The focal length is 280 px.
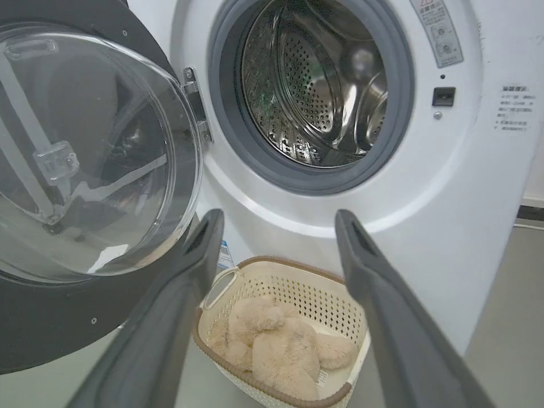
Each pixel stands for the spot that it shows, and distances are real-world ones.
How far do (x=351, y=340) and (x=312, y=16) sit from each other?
0.705 metres

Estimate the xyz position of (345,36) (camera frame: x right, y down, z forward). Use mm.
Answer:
(174, -400, 655)

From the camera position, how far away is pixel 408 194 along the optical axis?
0.399m

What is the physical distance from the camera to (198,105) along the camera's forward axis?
1.737ft

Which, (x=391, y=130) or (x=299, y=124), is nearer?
(x=391, y=130)

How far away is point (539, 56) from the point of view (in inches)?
9.56

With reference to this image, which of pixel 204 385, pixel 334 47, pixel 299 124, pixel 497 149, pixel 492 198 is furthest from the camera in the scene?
pixel 299 124

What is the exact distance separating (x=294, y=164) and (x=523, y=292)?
60.4 cm

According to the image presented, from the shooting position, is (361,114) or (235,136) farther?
(361,114)

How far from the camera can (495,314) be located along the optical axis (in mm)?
584

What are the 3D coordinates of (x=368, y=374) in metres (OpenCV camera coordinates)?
(0.182, 0.322, 0.524)

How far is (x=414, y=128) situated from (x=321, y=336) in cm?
40.5

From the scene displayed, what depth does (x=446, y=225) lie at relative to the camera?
0.376 meters

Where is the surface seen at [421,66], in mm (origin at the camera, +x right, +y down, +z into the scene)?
(171, -158, 315)

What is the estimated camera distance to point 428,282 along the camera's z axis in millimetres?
441

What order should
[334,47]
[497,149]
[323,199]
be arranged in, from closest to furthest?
1. [497,149]
2. [323,199]
3. [334,47]

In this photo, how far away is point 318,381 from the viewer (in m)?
0.493

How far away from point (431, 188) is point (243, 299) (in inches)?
16.35

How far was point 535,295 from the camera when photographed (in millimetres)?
602

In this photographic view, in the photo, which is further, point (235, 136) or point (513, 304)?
point (513, 304)

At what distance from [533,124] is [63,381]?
3.088ft

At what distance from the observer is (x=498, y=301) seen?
607 mm

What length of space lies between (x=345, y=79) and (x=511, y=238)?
0.637 metres
